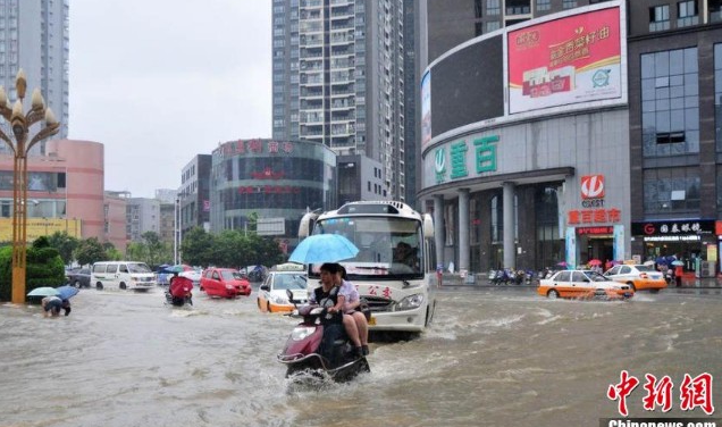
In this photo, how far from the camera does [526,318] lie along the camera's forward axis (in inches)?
829

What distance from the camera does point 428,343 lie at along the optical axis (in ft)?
48.6

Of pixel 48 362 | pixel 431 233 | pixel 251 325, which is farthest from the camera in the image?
pixel 251 325

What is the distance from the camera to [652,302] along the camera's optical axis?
26.6 meters

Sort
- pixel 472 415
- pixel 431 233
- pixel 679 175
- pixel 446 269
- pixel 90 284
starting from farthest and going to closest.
pixel 446 269
pixel 679 175
pixel 90 284
pixel 431 233
pixel 472 415

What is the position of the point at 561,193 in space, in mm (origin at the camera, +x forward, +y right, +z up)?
(59576, 16166, 1602)

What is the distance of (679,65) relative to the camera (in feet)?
173

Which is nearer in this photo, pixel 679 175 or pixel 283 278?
pixel 283 278

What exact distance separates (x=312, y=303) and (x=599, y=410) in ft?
13.0

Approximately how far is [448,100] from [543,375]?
5898 centimetres

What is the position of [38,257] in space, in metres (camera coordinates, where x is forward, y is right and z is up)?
(25.79, -11.33, -1.53)

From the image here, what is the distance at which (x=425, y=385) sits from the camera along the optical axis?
991cm

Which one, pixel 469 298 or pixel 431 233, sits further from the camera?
pixel 469 298

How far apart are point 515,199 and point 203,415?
5777 cm

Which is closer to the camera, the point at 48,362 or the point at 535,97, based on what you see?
the point at 48,362

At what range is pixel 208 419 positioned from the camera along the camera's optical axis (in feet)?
26.3

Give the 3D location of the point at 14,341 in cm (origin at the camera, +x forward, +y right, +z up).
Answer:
(1534, -723, -266)

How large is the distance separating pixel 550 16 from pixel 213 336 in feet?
160

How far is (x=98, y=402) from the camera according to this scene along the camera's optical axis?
8948 mm

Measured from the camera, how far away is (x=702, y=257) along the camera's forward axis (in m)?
50.5

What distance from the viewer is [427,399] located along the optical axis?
29.5 ft

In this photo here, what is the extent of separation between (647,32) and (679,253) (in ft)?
59.0

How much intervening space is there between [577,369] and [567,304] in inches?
621
